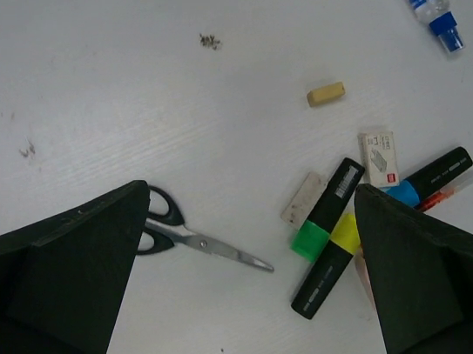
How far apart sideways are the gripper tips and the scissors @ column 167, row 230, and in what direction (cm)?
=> 8.2 cm left
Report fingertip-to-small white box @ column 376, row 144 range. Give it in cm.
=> 21.6 cm
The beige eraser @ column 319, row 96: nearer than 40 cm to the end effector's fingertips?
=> yes
